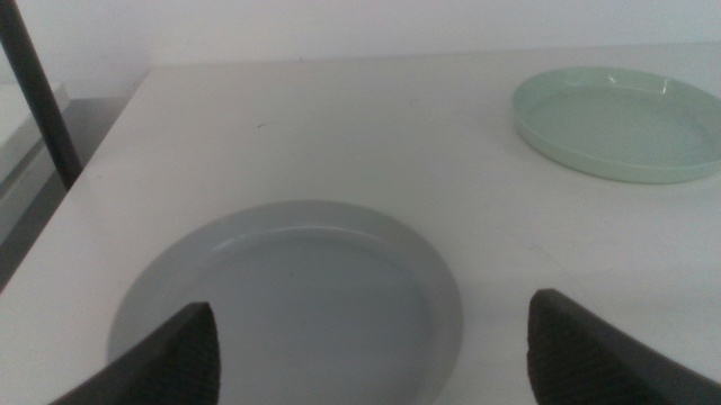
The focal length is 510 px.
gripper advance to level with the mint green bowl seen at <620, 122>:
371 millimeters
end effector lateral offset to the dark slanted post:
250 millimeters left
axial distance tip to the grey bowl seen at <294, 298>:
161 millimeters
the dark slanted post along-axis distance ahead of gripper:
300 millimeters
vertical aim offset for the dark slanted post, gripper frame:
8 millimeters up
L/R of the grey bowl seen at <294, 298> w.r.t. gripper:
left
